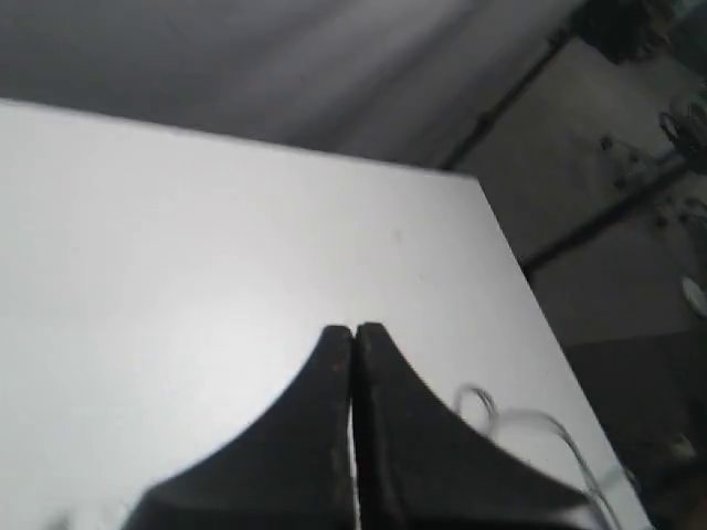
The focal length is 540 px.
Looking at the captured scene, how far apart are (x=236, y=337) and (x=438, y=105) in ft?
3.423

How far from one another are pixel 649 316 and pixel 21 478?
111.70 inches

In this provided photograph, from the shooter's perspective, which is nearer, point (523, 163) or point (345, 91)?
point (345, 91)

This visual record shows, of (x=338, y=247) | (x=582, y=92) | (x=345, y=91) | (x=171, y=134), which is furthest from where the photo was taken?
(x=582, y=92)

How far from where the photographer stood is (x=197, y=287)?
1.982 ft

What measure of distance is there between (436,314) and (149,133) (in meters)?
0.469

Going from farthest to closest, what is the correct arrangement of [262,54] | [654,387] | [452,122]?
1. [654,387]
2. [452,122]
3. [262,54]

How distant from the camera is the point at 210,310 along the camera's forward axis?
598 mm

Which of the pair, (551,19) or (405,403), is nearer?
(405,403)

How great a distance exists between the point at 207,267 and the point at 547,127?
2.717 m

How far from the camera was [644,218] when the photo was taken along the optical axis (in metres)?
3.067

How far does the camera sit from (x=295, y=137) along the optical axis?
1.309m

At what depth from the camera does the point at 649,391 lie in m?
1.762

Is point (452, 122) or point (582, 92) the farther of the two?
point (582, 92)

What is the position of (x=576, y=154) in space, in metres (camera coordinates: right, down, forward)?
(1.211, -0.466, 2.950)

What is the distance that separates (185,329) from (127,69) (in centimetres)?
57.4

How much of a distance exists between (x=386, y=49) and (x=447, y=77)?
0.841ft

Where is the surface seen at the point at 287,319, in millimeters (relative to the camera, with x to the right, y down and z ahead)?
(-76, 95, 650)

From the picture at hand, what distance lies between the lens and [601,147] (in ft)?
9.487

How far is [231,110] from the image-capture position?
1.134m

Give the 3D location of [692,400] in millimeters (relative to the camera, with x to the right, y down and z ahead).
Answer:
(975, 458, 1573)

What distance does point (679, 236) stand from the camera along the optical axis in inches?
117.94

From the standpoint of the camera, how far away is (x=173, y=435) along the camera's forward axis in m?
0.508
